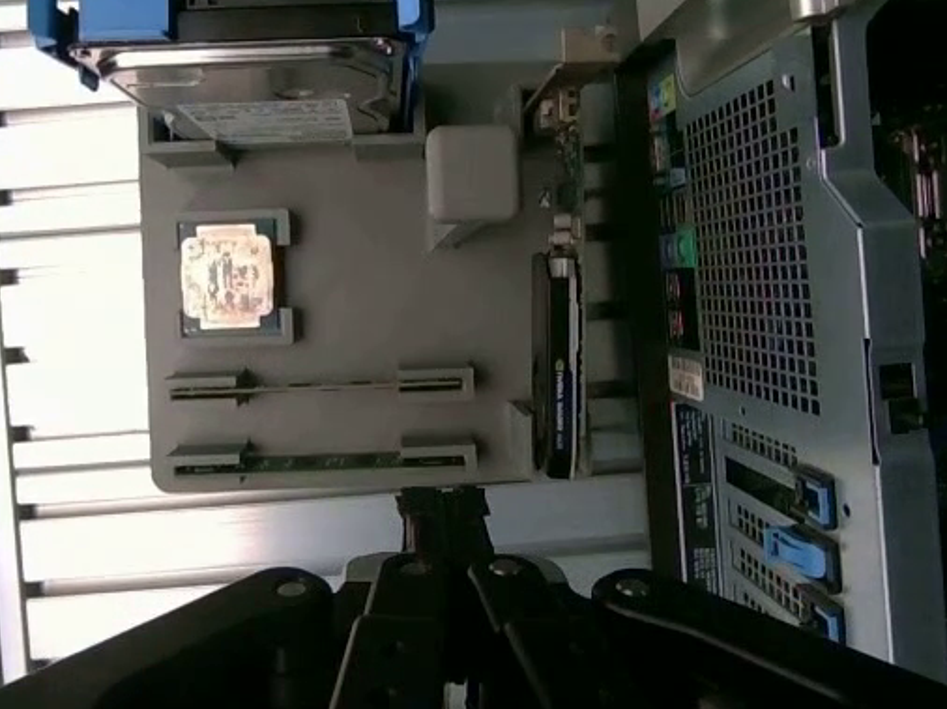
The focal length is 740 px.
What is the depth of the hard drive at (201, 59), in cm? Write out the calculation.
Actual size ≈ 11.1 cm
Edge pixels: (64, 60), (420, 58)
Apparent size = √((420 − 64)² + (60 − 58)²) = 356 px
Distance = focal length × actual size ÷ apparent size = 740 × 11.1 ÷ 356 = 23.1 cm
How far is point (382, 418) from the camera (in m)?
0.360
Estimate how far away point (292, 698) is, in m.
0.096
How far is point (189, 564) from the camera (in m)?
0.371
